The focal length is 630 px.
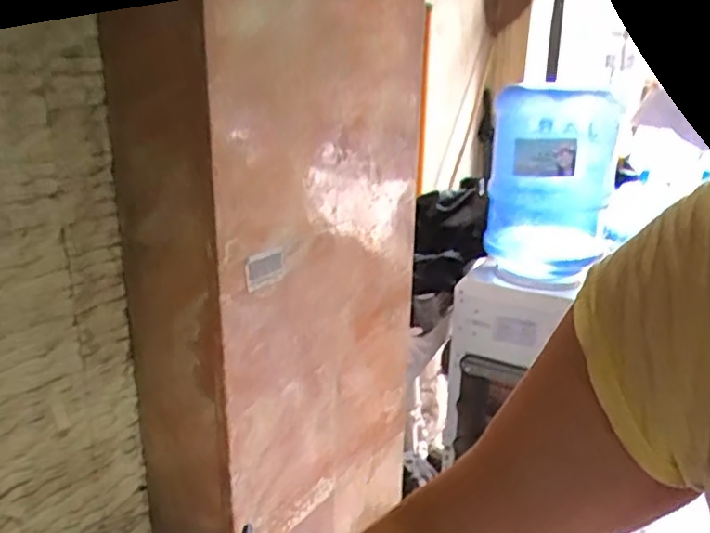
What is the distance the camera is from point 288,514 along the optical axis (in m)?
0.820

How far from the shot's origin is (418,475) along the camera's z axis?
1.623 metres

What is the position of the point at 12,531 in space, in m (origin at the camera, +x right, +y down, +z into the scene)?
(-0.368, 0.285, 0.675)

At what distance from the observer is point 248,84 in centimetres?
62.5

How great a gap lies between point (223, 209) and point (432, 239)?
1.069m

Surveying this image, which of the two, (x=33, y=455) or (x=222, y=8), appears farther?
(x=33, y=455)

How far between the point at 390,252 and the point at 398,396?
25.3 centimetres

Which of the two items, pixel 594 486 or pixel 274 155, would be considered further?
pixel 274 155

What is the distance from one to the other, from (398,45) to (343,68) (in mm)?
131

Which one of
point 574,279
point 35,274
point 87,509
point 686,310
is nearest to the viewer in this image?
point 686,310

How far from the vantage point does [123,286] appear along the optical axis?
745mm

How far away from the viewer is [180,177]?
2.144 ft

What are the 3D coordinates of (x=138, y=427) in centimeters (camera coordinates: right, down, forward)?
(-27.5, 20.5, 79.9)

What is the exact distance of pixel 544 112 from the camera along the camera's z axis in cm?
139.1

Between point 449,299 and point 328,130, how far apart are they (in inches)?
29.53

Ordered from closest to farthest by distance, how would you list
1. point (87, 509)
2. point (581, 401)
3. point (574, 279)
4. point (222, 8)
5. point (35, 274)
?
point (581, 401), point (222, 8), point (35, 274), point (87, 509), point (574, 279)

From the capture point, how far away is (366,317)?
0.878m

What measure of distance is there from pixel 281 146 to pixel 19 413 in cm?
39.6

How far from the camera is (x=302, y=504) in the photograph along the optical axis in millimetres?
848

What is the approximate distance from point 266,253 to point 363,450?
416mm

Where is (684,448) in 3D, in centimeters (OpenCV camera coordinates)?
(13.5, 7.5, 25.7)

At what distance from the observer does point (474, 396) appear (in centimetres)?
168.5
